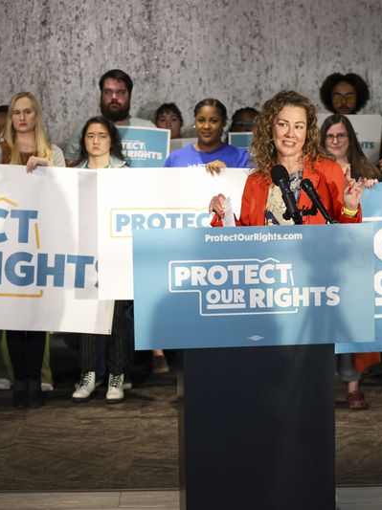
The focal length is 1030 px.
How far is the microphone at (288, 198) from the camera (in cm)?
314.6
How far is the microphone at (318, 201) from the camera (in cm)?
317.2
